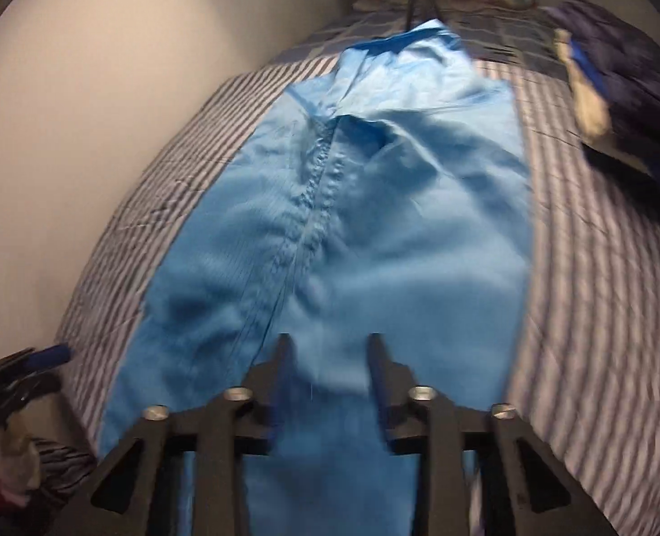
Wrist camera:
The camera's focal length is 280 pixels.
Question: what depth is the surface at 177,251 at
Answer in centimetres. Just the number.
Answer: 25.4

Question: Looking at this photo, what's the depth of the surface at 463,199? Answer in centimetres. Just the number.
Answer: 21.1

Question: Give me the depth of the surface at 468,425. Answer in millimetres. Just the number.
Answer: 68

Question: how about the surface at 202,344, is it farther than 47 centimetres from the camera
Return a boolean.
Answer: false

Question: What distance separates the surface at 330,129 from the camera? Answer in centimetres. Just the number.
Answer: 29.3

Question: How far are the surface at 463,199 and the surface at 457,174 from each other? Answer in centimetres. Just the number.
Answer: 3.3

